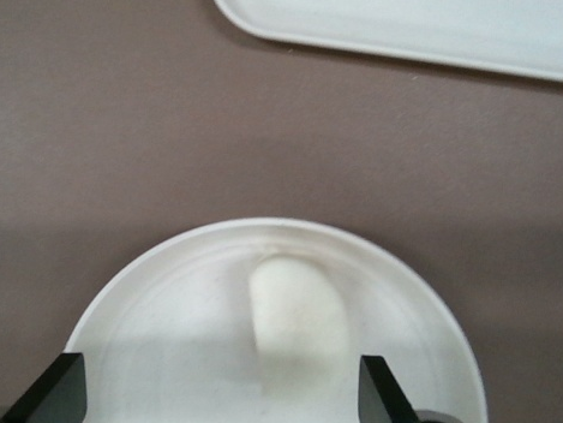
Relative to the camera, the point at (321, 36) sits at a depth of 0.221 meters.
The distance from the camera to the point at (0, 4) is 0.219 meters.
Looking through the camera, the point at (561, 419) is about 0.240 meters away.
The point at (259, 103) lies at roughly 0.226 meters from the camera.
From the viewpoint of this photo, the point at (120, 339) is 0.223 meters away.
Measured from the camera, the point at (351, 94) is 0.227 meters away.
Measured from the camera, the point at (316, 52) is 0.225 meters away.
